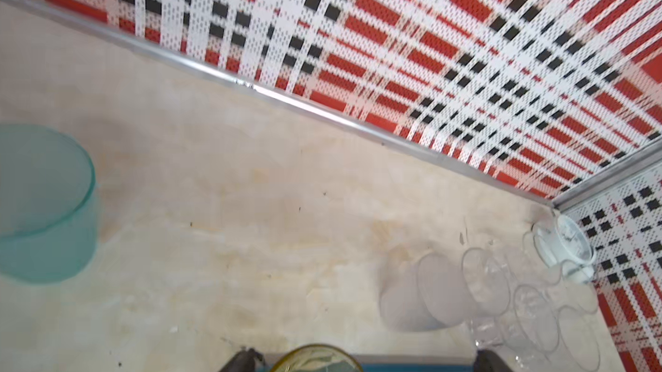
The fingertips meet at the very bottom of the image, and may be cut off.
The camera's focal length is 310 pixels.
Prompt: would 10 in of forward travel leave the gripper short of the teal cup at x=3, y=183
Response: no

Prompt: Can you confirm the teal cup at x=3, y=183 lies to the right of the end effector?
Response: no

